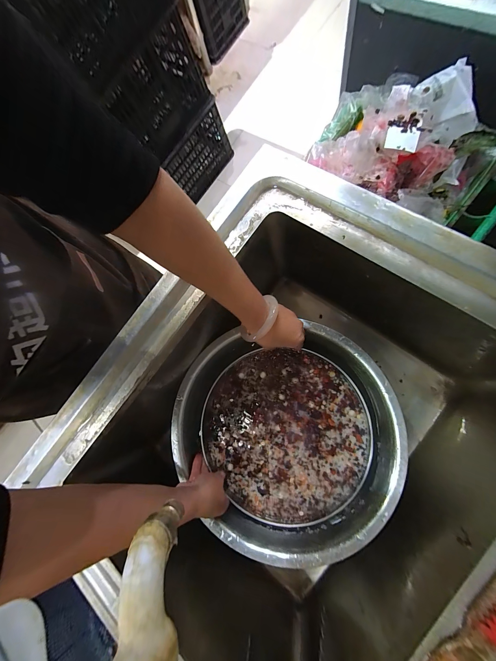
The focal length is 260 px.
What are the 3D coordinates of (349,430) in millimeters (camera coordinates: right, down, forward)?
(177, 175, 447)

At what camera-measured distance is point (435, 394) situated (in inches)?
18.64

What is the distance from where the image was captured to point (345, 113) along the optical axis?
2.213 feet

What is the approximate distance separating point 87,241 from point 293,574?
27.63 inches

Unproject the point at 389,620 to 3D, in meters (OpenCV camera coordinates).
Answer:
(0.165, 0.340, 0.299)

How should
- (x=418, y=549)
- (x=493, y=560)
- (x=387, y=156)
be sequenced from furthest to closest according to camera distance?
1. (x=387, y=156)
2. (x=418, y=549)
3. (x=493, y=560)

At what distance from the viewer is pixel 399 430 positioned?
39.4 cm

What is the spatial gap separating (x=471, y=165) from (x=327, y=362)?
1.922 feet

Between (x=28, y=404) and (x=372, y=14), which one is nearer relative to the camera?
(x=28, y=404)

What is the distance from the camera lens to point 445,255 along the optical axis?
294 millimetres

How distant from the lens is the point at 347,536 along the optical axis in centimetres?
37.8

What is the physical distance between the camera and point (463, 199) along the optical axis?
0.56m

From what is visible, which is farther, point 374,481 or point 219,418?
point 219,418

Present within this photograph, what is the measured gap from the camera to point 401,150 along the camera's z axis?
0.51m

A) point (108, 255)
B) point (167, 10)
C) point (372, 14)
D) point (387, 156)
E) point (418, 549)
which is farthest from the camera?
point (167, 10)

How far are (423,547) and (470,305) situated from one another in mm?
300

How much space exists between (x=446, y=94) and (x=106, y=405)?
0.89m

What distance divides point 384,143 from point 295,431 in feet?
1.99

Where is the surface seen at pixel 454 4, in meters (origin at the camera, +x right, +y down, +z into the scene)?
(0.446, -0.705, 0.553)

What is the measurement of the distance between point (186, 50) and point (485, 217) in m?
1.29

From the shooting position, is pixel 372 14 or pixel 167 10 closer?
pixel 372 14

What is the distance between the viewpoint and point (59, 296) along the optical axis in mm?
356

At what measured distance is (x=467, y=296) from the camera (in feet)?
0.93
